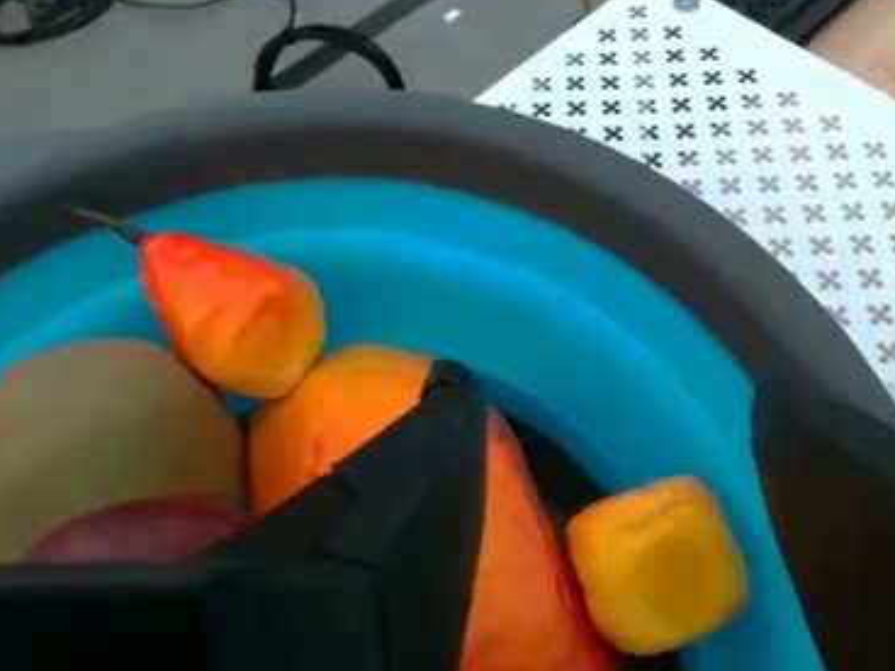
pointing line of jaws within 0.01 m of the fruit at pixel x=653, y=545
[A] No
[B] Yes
A
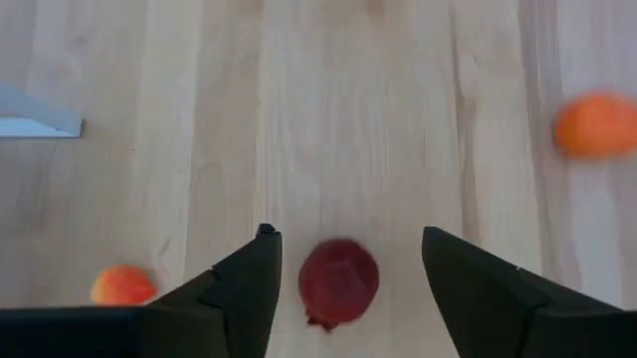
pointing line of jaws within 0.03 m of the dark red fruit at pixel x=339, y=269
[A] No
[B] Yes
A
